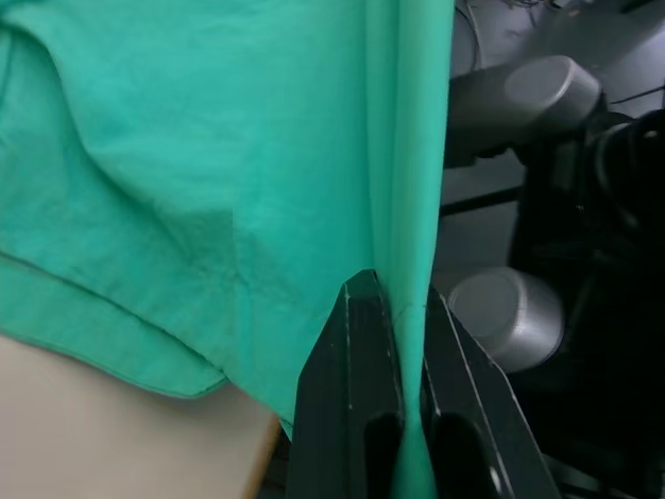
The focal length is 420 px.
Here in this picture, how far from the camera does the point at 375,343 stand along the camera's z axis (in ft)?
0.218

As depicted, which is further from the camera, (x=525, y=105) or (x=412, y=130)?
(x=525, y=105)

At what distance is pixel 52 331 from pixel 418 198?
0.151 meters

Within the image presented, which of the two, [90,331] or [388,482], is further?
[90,331]

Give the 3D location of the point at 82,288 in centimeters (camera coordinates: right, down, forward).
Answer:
(-9.3, 1.4, 15.5)

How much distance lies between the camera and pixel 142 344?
0.149 meters

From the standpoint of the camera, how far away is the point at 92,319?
0.501ft

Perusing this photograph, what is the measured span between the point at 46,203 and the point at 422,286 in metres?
0.155

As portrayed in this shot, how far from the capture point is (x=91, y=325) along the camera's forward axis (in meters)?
0.153

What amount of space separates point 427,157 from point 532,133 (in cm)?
36.1

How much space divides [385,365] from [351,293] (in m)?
0.017

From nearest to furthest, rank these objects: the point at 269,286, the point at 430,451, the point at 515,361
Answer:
the point at 430,451
the point at 269,286
the point at 515,361

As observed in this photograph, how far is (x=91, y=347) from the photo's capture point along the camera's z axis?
0.153 metres

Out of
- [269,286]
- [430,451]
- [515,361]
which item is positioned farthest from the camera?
[515,361]

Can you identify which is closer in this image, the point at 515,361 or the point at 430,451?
the point at 430,451

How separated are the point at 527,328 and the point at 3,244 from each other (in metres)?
0.324

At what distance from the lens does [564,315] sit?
1.088 ft

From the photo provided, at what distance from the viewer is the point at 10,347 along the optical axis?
0.158 m

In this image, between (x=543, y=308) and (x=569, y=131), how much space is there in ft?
0.555

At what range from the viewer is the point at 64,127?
0.550ft

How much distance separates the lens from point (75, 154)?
16.3 centimetres

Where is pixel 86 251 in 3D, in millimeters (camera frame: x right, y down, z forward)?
(-91, 1, 154)

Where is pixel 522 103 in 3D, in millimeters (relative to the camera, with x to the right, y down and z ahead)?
(170, -131, 370)
